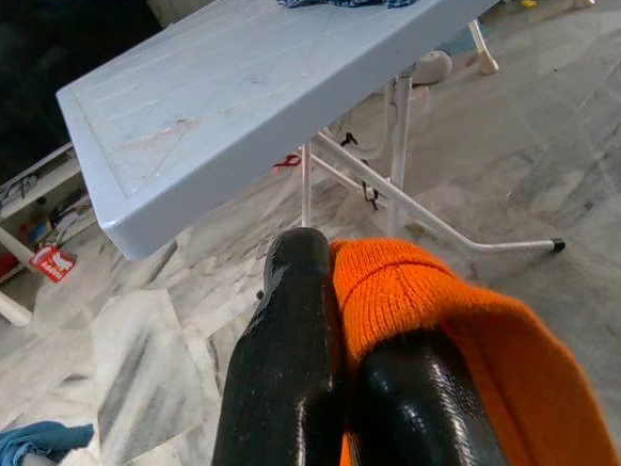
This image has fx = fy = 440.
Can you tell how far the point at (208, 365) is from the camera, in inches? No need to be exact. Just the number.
45

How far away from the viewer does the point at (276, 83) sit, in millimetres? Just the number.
451

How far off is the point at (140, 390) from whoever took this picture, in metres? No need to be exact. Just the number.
1.18

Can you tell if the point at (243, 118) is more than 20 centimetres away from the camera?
yep

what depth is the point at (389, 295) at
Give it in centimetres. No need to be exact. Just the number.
6

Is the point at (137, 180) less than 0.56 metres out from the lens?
yep

